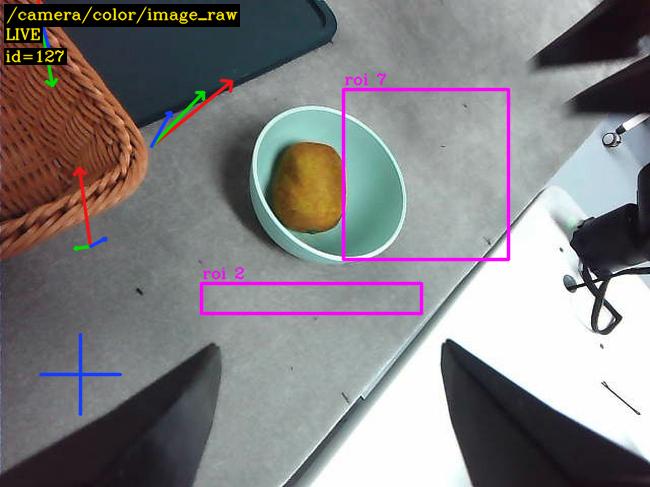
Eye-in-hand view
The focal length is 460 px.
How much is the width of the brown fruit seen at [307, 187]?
0.055 m
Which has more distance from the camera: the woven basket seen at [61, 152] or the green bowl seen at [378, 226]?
the green bowl
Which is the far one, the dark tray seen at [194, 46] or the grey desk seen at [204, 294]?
the dark tray
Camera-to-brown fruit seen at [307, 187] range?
0.324 m
